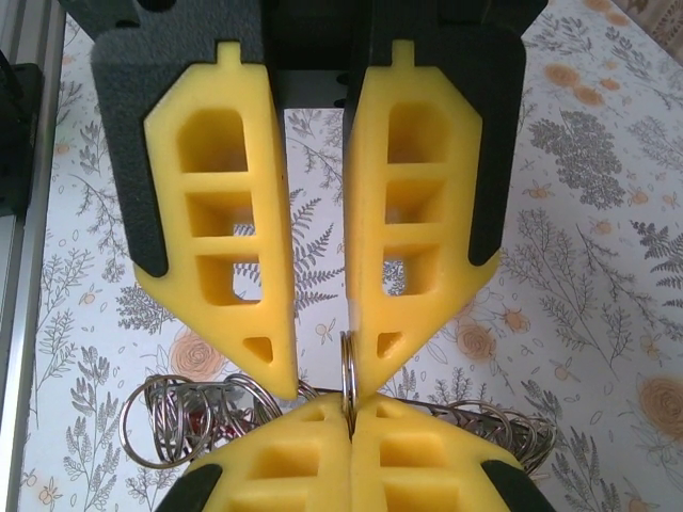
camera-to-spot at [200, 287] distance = 7 centimeters.
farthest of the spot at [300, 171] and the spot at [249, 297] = The spot at [300, 171].
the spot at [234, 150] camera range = 8 centimeters.
